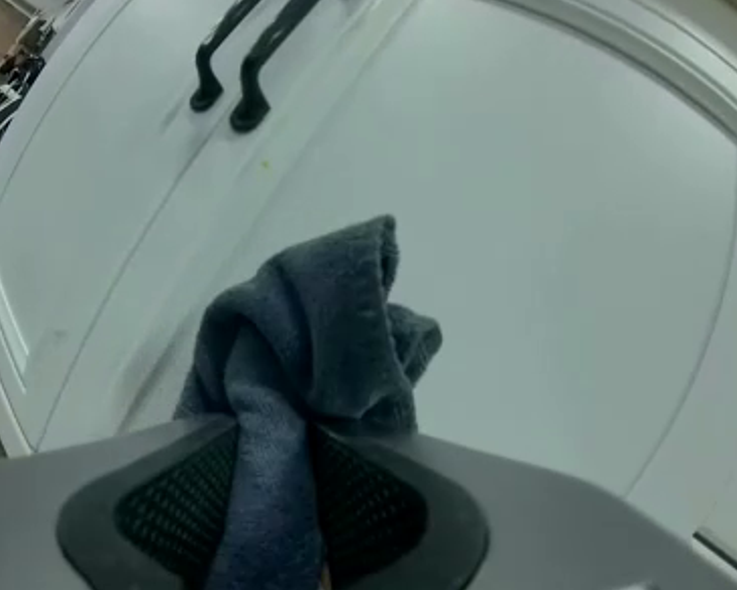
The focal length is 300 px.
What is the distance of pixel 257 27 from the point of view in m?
0.127

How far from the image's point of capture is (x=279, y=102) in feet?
0.389

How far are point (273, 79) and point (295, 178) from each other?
0.187 feet

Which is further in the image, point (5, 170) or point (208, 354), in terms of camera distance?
point (5, 170)

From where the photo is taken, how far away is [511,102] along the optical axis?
0.113m

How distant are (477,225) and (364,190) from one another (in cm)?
4.3

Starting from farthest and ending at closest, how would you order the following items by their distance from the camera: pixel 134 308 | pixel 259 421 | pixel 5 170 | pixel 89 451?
pixel 5 170, pixel 134 308, pixel 259 421, pixel 89 451

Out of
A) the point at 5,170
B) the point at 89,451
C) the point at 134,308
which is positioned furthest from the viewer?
the point at 5,170

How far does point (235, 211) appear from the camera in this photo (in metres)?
0.117

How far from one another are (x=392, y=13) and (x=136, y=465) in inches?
8.15

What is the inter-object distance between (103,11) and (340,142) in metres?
0.337

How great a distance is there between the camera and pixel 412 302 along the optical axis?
4.28 inches

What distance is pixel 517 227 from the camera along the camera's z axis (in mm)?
108

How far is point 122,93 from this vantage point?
0.447ft

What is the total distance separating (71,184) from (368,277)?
21.1 centimetres

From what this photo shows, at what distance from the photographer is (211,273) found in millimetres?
115

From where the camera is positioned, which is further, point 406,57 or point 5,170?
point 5,170

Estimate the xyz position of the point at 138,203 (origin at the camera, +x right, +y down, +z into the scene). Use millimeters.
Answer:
(-118, -48, 123)

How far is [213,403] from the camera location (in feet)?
0.329

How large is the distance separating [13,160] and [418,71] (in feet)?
1.211

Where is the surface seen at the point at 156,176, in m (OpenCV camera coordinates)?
(-0.107, -0.062, 0.124)

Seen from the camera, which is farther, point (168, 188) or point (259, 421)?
point (168, 188)

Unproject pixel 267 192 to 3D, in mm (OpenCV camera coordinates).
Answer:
(-41, -43, 117)
